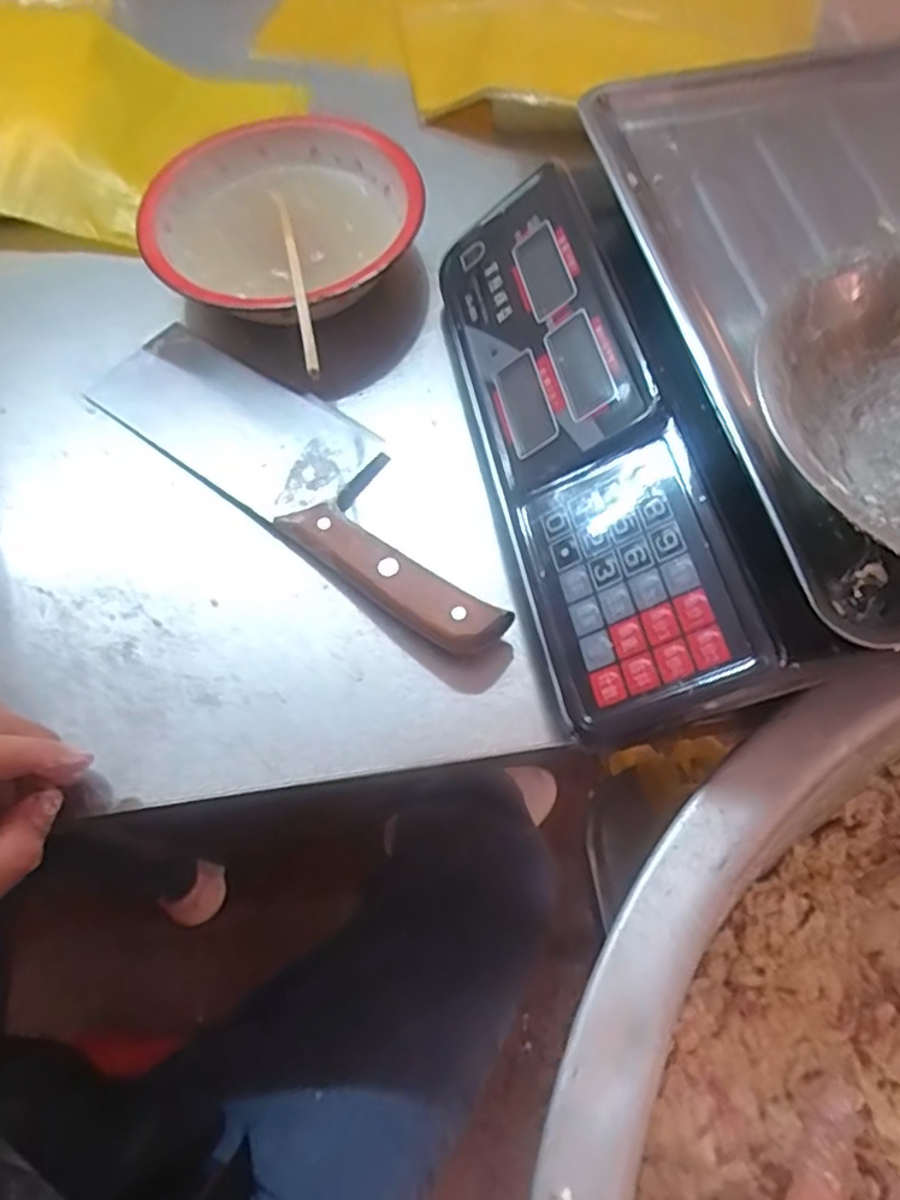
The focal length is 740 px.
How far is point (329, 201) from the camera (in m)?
0.44
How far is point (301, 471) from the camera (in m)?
0.41
